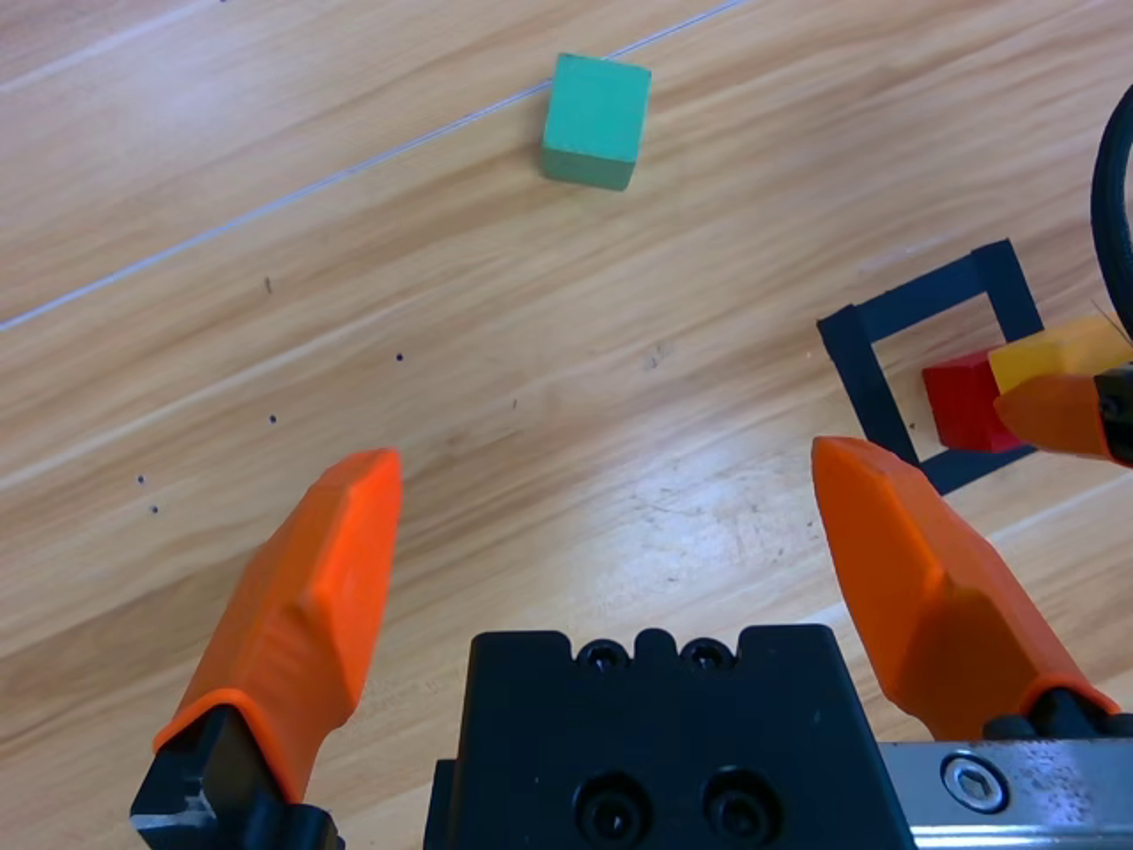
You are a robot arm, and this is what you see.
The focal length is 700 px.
how far is it the green cube near (x=599, y=96) to the red cube near (x=962, y=385)
(A) 20.1 centimetres
(B) 10.1 centimetres

(A)

What does the green cube near (x=599, y=96) measure across?
(A) 8.3 centimetres
(B) 4.0 centimetres
(C) 1.9 centimetres
(D) 17.6 centimetres

(B)

